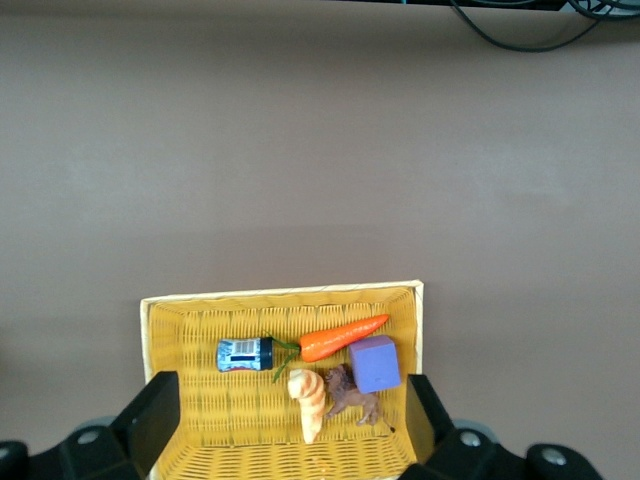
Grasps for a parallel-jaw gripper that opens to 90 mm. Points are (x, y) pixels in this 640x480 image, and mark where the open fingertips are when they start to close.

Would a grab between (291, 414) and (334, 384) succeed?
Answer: Yes

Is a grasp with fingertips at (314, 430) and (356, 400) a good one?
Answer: No

